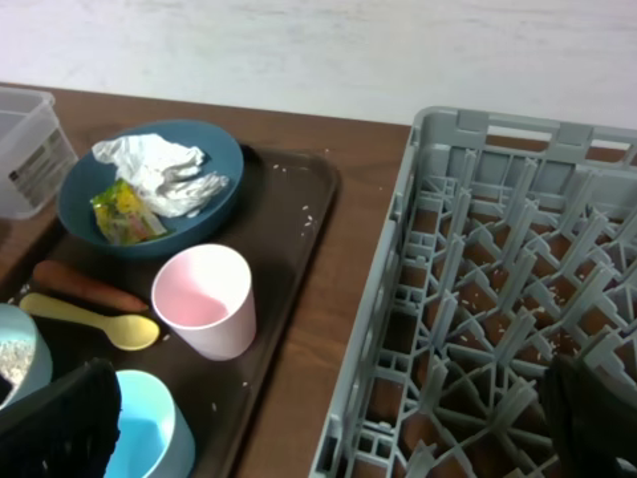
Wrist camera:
- the spot at pixel (102, 132) camera range: 24.1 in.
- the spot at pixel (563, 161) camera range: 16.7 in.
- the spot at pixel (181, 437) camera range: 11.5 in.
- the spot at pixel (138, 154) camera range: 20.4 in.
- the spot at pixel (376, 409) camera range: 13.5 in.
- the spot at pixel (289, 170) camera range: 20.8 in.
- distance camera to the spot at pixel (511, 300): 14.3 in.
